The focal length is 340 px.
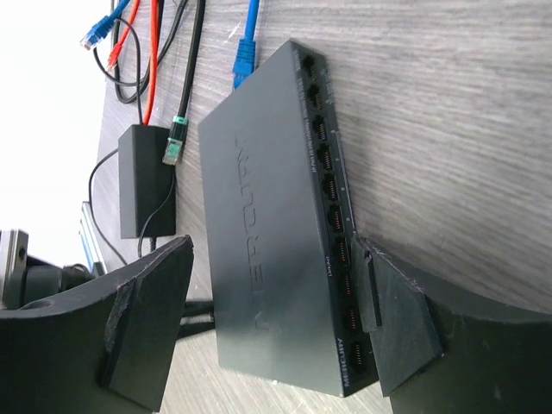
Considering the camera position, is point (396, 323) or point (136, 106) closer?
point (396, 323)

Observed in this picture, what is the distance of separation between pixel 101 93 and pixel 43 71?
9.4 centimetres

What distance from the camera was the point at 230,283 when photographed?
188mm

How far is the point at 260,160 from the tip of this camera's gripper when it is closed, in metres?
0.04

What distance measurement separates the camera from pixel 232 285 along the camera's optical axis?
18.6cm

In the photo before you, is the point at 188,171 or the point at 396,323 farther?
the point at 188,171

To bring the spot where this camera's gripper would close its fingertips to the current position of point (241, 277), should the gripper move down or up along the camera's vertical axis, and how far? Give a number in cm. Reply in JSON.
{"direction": "down", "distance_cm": 2.0}

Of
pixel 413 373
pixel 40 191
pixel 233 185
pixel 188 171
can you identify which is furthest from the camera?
pixel 40 191

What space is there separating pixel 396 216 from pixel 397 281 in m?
0.05

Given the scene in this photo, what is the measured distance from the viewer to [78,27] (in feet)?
1.94

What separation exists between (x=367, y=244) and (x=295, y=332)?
51 mm

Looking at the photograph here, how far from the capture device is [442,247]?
4.93 inches

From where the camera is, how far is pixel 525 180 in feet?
0.35

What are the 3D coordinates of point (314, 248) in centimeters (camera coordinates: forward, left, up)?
(13.9, -1.5, -1.7)

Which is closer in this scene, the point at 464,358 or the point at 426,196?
the point at 464,358

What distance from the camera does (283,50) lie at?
0.514 feet

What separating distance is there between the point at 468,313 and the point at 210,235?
160mm

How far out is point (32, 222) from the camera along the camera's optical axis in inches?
27.21

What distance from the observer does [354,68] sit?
0.528 feet

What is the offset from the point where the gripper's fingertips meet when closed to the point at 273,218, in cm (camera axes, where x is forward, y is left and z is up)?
(0.9, -0.1, 1.2)

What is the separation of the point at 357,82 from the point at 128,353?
0.14 m

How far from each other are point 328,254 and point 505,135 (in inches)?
2.91

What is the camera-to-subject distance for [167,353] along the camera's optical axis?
0.12 metres

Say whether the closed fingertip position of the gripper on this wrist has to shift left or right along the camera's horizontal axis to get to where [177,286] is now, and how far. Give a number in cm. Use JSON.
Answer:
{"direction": "left", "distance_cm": 3.5}

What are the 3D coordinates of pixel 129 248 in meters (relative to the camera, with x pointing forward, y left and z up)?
(0.444, 0.195, -0.056)

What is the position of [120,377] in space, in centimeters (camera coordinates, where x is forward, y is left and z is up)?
(8.3, 3.9, -4.2)

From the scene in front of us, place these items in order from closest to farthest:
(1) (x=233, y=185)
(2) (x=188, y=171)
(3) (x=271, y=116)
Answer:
(3) (x=271, y=116) → (1) (x=233, y=185) → (2) (x=188, y=171)
